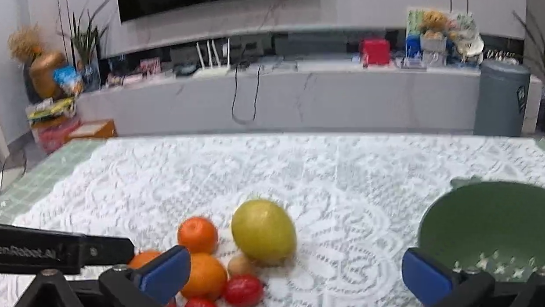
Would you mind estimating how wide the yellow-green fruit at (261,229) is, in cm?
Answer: 5.5 cm
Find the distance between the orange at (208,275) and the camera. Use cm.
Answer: 26.9 cm
